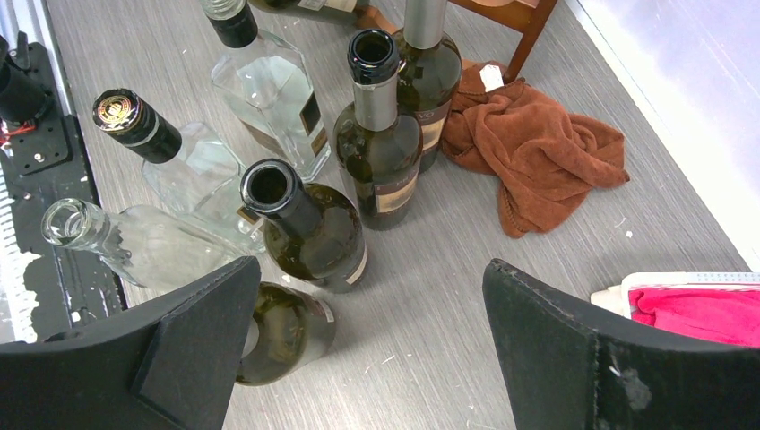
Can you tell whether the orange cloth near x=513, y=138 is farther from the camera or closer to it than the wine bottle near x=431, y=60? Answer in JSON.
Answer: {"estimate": "farther"}
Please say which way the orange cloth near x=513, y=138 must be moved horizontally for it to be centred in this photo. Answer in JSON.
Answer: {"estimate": "left"}
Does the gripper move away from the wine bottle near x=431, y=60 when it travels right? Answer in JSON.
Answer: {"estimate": false}
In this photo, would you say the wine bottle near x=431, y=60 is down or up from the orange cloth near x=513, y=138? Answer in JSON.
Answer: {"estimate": "up"}
